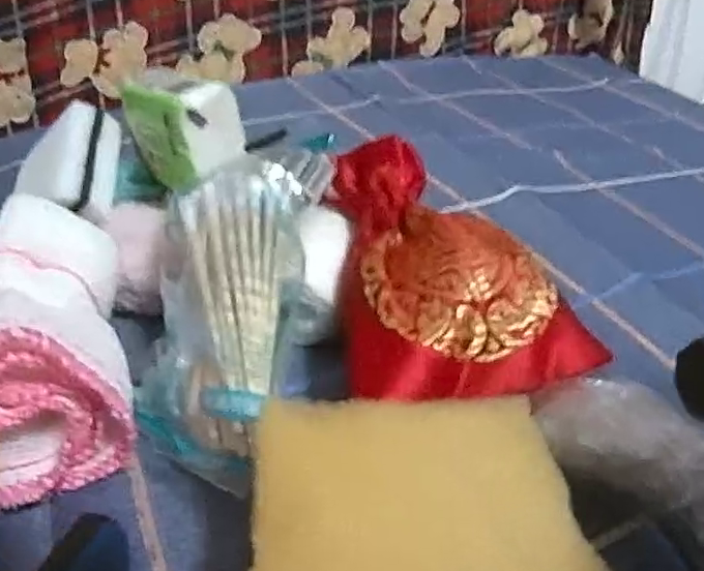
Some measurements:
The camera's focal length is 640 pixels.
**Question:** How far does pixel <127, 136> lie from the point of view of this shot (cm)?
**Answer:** Somewhere near 26.5 cm.

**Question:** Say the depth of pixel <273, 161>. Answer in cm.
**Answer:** I'd say 19.3 cm.

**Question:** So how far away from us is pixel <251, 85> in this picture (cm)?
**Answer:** Approximately 51.5 cm.

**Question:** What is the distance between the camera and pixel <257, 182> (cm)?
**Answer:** Roughly 18.8 cm.

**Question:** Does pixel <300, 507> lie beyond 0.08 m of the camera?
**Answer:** Yep.

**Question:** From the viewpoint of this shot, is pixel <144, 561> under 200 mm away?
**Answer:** Yep.

